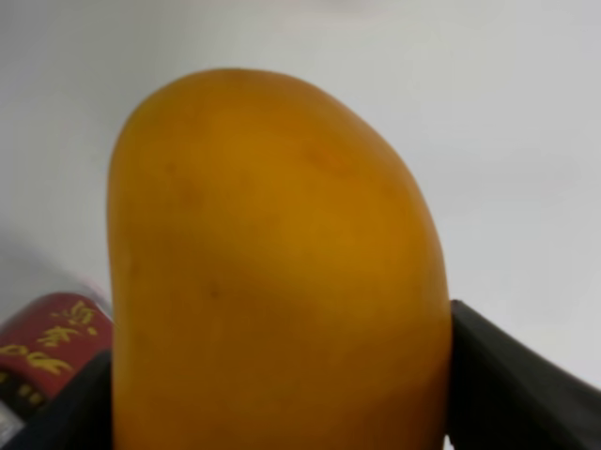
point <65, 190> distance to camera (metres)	0.293
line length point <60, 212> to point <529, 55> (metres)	0.245
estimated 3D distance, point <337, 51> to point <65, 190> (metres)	0.155
